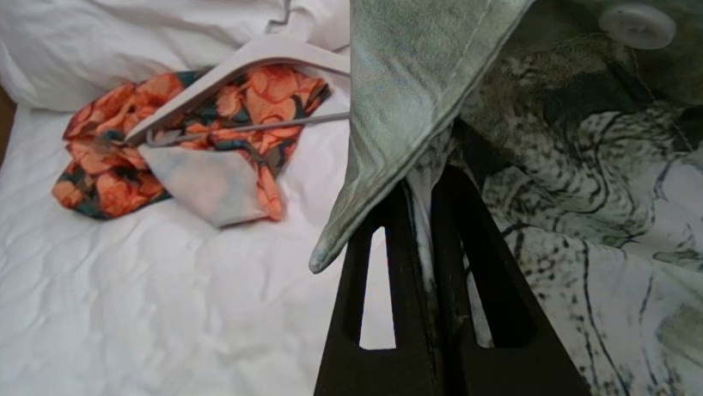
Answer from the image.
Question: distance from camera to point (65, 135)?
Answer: 90.2 cm

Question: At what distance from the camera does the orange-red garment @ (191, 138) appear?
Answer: 77.0 cm

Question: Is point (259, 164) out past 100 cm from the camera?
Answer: no

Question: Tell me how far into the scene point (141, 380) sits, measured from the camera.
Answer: 52.1 cm

